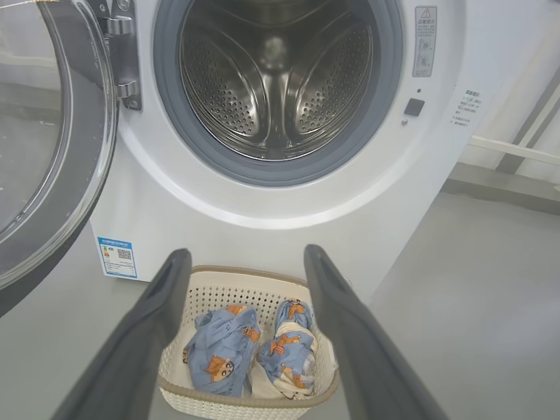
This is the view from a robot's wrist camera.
The point at (171, 76) lies at roughly 38 centimetres from the camera.
The camera sees the point at (221, 173) at a depth of 47 centimetres.
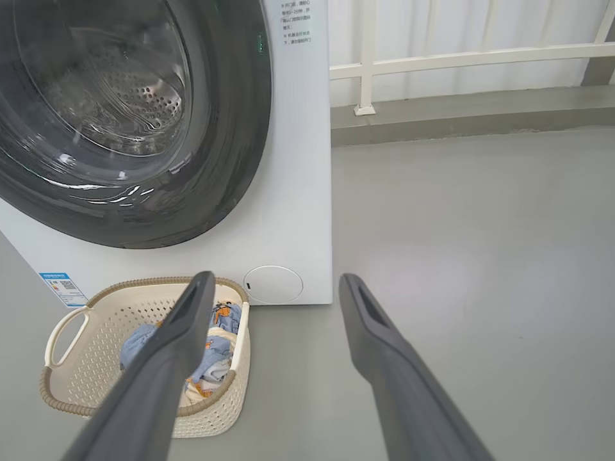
The point at (434, 55) lies at roughly 119 centimetres from the camera.
The camera sees the point at (339, 419) at a depth of 47 centimetres.
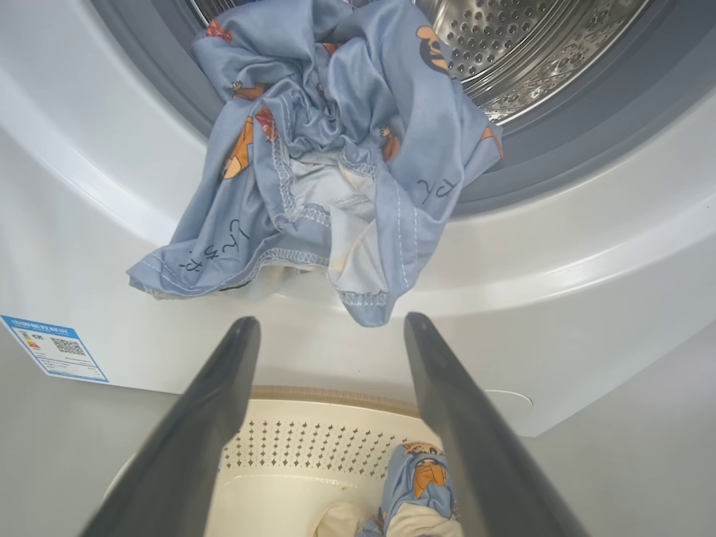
The point at (165, 54) lies at roughly 17 centimetres from the camera.
The camera sees the point at (222, 71) at a depth of 17 centimetres.
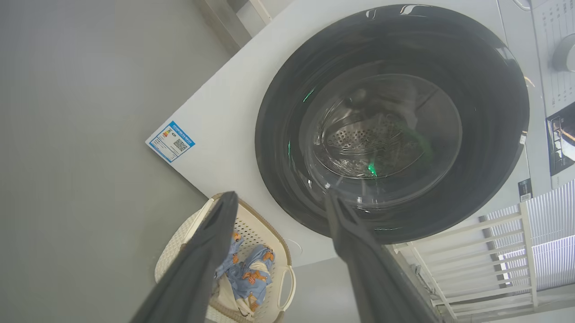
The point at (50, 86) lies at roughly 42 centimetres from the camera.
The camera sees the point at (273, 284) at a depth of 55 centimetres.
